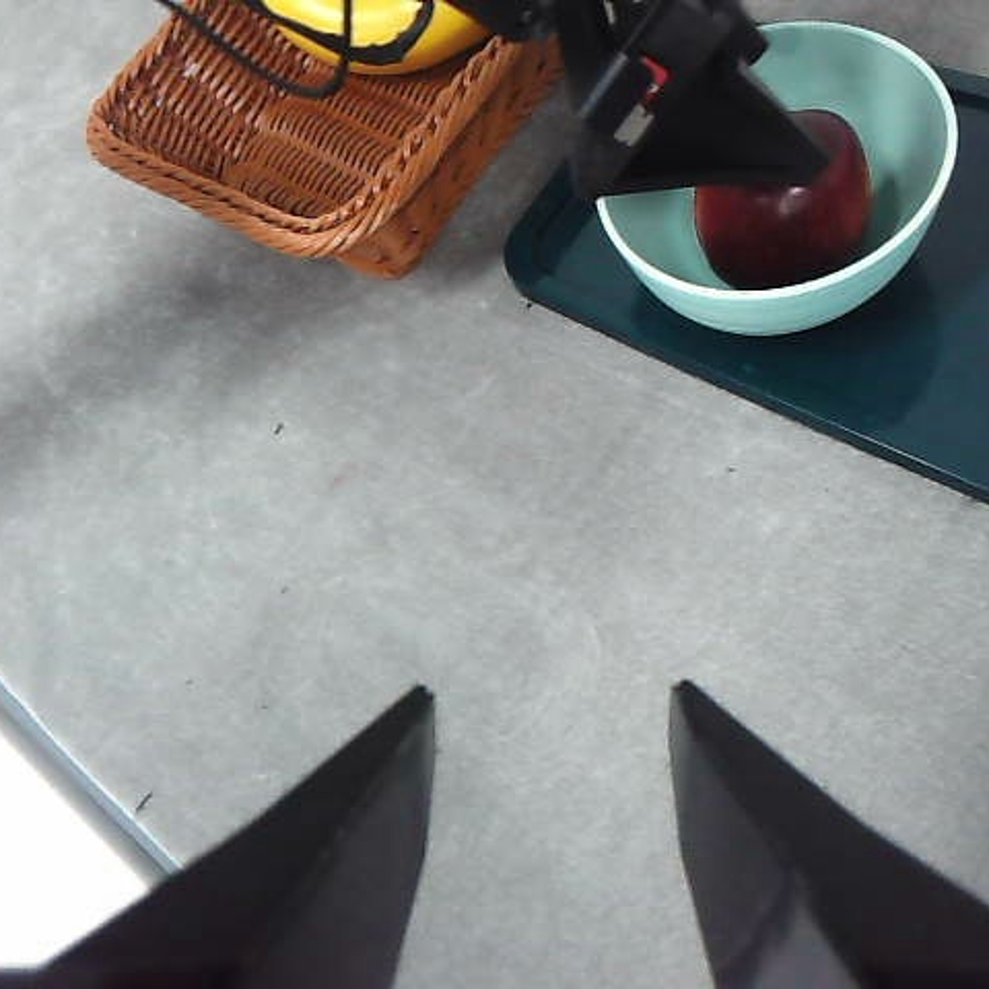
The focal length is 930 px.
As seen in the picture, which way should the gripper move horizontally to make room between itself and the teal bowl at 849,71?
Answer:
Left
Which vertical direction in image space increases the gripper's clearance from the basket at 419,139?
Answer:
Down
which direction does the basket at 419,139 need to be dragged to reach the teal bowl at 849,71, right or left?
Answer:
Right
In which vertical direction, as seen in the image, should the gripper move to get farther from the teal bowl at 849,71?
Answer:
Down
